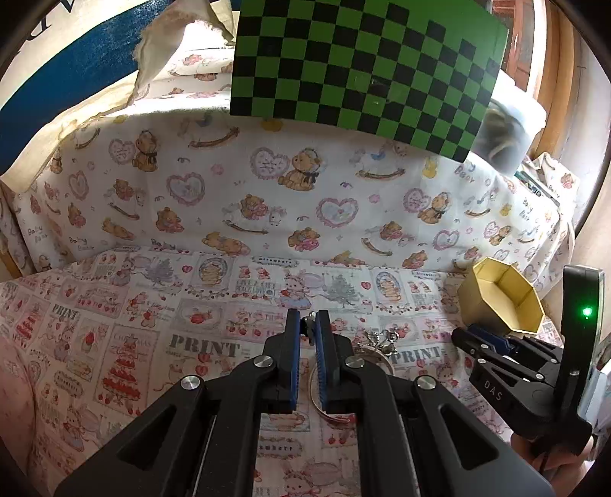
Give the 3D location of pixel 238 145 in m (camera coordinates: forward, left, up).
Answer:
(0.152, 0.048, 0.079)

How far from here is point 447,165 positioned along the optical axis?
16.5 centimetres

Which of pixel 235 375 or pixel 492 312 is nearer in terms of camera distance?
pixel 235 375

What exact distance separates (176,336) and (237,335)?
0.05 metres

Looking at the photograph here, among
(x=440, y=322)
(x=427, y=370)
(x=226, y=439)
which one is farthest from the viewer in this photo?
(x=440, y=322)

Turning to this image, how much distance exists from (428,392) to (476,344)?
15.5 cm

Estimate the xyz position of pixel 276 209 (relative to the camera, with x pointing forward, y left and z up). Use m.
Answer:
(0.195, 0.023, 0.039)

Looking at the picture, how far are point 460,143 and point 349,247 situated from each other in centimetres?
14.4

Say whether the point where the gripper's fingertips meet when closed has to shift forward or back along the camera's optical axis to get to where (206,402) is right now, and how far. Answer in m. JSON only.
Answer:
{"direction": "back", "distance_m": 0.070}

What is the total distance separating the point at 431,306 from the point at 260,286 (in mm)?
175

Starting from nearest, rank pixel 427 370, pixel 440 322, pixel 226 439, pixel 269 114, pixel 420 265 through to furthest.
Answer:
pixel 226 439, pixel 269 114, pixel 427 370, pixel 440 322, pixel 420 265

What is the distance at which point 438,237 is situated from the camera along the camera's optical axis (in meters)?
0.22

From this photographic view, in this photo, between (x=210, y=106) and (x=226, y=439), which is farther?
(x=210, y=106)

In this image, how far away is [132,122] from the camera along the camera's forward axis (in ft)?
0.41

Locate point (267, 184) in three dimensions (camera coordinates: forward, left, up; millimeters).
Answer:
(176, 29, 56)

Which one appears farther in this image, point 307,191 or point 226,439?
point 307,191

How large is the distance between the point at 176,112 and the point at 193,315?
0.517 ft

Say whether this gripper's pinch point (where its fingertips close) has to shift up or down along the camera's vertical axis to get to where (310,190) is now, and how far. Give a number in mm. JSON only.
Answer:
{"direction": "up", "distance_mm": 87}

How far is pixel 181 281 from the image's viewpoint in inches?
7.57

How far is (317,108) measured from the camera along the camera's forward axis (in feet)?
0.39

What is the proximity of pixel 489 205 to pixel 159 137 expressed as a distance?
0.32m

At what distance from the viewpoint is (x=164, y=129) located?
0.443 ft

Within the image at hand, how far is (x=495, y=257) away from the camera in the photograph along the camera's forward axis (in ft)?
0.83

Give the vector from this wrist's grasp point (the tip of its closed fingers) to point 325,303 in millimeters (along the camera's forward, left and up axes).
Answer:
(72, -19, -8)

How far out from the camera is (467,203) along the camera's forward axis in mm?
194

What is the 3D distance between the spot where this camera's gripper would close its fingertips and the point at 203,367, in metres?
0.08

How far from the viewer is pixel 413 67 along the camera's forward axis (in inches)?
3.74
